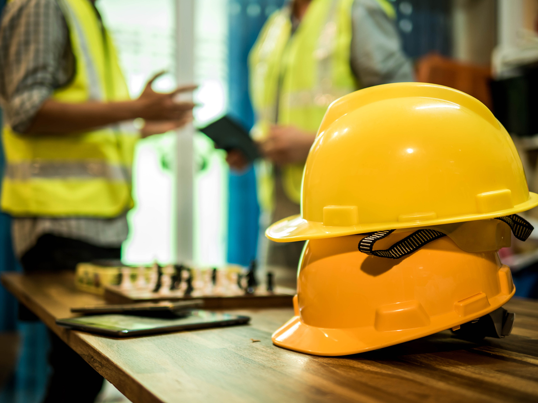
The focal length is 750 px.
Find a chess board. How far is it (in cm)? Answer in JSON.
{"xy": [209, 300], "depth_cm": 118.6}
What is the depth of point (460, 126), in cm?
87.4
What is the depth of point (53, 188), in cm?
167.7
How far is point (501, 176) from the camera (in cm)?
88.2
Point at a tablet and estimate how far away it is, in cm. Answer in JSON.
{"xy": [149, 324], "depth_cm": 99.1}
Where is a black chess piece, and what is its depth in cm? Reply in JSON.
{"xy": [252, 278], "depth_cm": 124.9}
